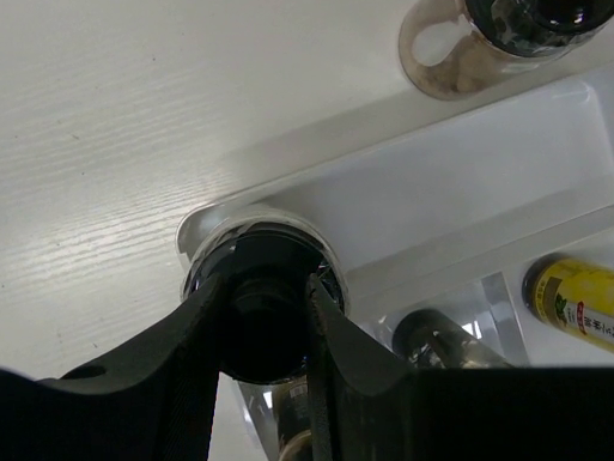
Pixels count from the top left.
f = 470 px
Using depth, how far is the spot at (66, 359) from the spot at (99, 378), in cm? About 24.9 cm.
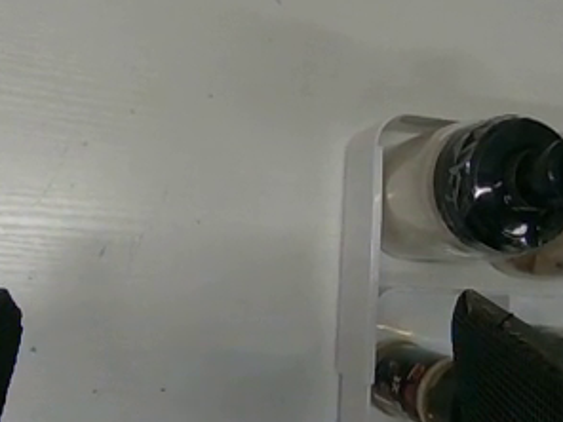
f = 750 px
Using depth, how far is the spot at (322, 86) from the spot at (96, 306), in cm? About 16.7 cm.
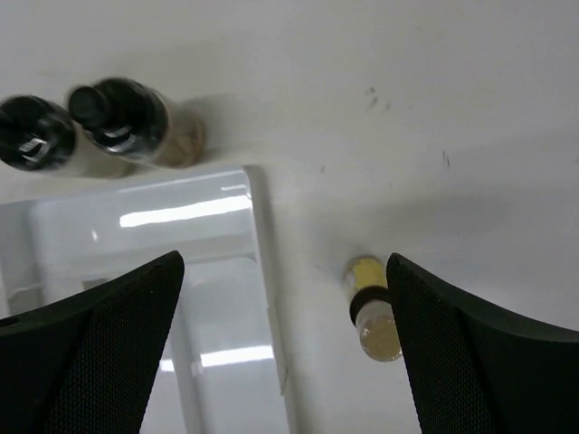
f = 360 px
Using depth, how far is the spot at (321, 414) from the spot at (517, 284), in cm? About 23.5 cm.
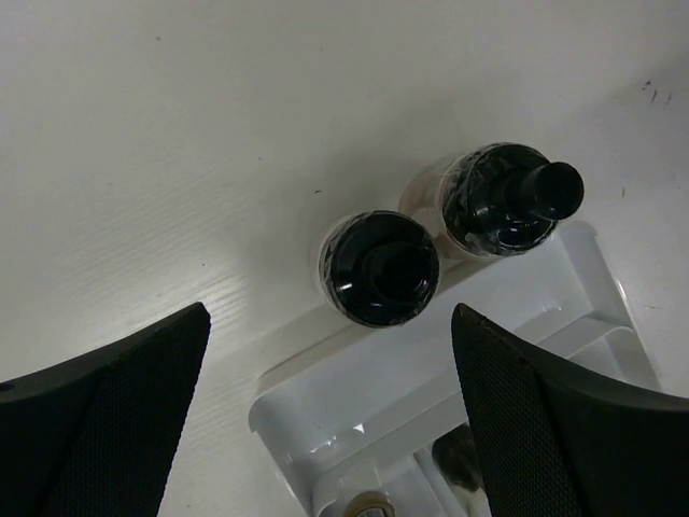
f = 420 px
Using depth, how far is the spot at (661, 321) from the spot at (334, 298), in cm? About 30.2 cm.
